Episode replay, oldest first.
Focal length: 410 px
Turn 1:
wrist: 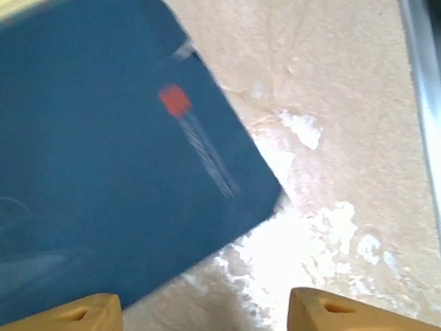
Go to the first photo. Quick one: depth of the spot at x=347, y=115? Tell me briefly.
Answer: The depth of the spot at x=347, y=115 is 13.2cm.
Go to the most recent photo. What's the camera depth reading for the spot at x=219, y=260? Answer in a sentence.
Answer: The camera's distance to the spot at x=219, y=260 comes out to 11.3cm.
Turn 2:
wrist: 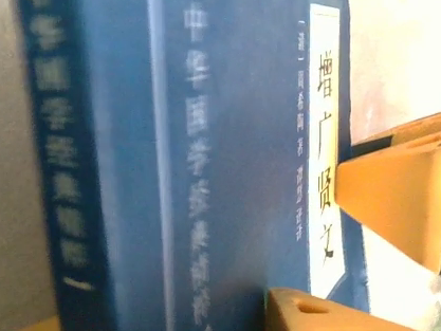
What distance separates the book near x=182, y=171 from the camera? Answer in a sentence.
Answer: From the look of it, the book near x=182, y=171 is 5.3cm from the camera.
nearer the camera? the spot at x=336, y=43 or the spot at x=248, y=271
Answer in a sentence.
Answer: Depth-wise, of the spot at x=336, y=43 and the spot at x=248, y=271, the nearer is the spot at x=248, y=271.
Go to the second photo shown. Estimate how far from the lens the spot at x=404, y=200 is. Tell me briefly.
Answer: The spot at x=404, y=200 is at a depth of 11.9cm.
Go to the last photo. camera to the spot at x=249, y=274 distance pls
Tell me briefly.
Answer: The depth of the spot at x=249, y=274 is 7.9cm.
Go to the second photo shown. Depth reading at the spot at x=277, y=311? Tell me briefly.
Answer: The spot at x=277, y=311 lies at roughly 7.9cm from the camera.
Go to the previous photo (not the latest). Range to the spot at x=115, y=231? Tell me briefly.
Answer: Measured from the camera, the spot at x=115, y=231 is 10.6cm away.
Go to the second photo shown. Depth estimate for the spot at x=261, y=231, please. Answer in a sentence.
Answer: The camera sees the spot at x=261, y=231 at a depth of 8.3cm.
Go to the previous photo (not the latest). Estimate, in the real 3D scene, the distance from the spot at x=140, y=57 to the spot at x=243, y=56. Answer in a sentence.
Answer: The actual distance between the spot at x=140, y=57 and the spot at x=243, y=56 is close to 3.2cm.
